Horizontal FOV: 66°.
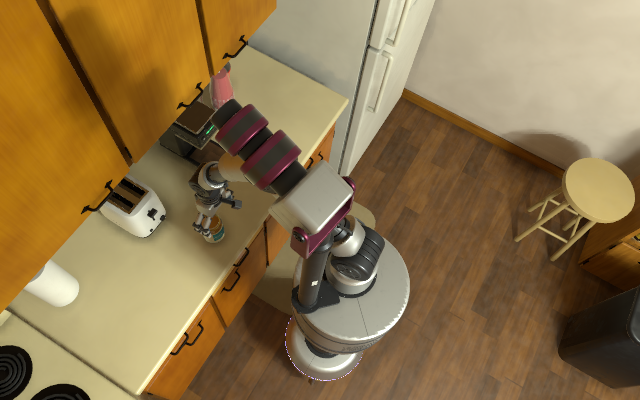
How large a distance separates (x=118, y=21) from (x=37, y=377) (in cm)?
116.8

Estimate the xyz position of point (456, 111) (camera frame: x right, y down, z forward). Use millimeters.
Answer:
(870, -564, 3168)

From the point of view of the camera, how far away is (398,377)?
2.547 meters

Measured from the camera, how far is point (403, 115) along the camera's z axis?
325.6 cm

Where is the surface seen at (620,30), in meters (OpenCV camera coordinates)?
(1.339, -0.756, 2.215)

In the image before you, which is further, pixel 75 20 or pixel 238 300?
pixel 238 300

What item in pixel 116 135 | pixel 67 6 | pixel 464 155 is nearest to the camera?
pixel 67 6

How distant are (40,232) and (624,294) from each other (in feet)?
7.847

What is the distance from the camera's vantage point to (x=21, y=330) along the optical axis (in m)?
1.647

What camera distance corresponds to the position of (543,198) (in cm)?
283.0

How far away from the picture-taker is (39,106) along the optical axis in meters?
1.039

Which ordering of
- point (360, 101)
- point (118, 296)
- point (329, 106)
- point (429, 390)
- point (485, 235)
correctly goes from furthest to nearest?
1. point (485, 235)
2. point (429, 390)
3. point (360, 101)
4. point (329, 106)
5. point (118, 296)

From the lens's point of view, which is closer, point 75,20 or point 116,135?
point 75,20

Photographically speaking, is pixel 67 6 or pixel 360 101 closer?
pixel 67 6

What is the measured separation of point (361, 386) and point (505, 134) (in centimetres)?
175.1

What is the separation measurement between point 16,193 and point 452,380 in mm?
2202

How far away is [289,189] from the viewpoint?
0.838 m

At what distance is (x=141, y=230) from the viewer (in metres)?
1.750

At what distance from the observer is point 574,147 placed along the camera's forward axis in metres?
2.887

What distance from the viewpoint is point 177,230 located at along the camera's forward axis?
184.0 cm

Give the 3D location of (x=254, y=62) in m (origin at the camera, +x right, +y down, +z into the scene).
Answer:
(-0.290, -0.610, 2.203)

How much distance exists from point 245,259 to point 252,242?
0.284 feet

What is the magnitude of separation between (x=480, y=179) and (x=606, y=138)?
711 mm
